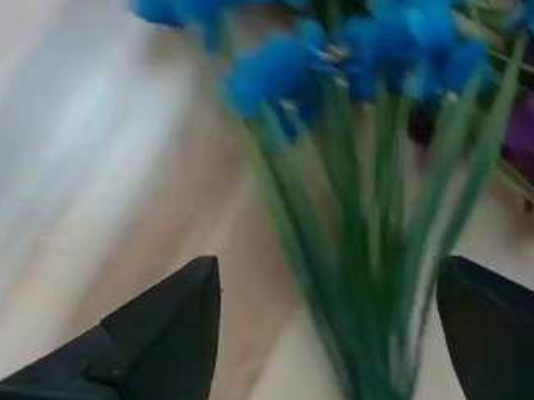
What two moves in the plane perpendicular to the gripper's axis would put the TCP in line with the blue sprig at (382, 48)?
right: 2.3 cm and up: 4.0 cm
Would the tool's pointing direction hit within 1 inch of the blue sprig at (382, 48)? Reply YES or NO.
NO
